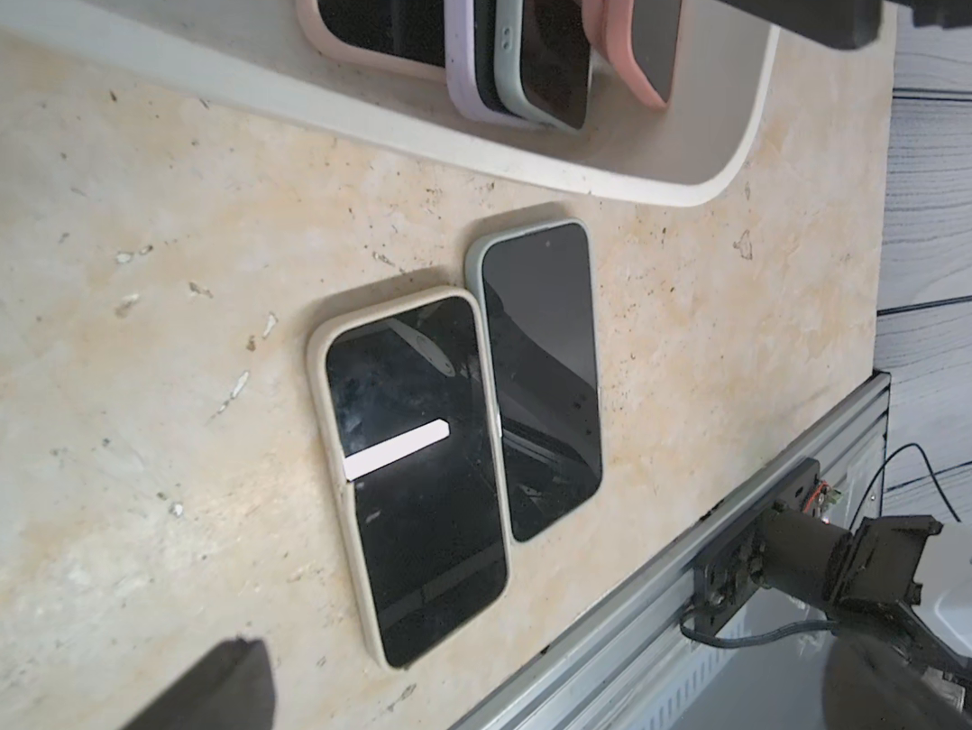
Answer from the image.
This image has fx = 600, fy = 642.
**Question:** How long is the white-edged phone at column 403, row 392 from one end to the other?
(A) 5.7 inches
(B) 1.3 inches
(C) 0.6 inches
(D) 2.7 inches
**Answer:** A

